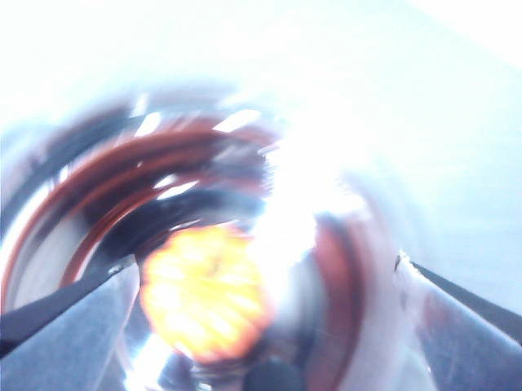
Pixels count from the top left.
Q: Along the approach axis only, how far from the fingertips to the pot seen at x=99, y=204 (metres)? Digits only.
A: 0.121
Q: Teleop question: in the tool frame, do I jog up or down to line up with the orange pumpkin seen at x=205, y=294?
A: down
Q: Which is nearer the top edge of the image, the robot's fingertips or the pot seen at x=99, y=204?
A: the pot seen at x=99, y=204
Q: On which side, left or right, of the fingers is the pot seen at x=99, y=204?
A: left
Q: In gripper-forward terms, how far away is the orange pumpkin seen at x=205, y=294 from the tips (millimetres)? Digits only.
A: 60
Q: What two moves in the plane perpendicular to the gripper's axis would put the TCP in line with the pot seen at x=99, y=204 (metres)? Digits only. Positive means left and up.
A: [0.116, -0.027]
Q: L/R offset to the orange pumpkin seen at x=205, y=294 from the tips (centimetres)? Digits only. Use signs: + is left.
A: 3.5
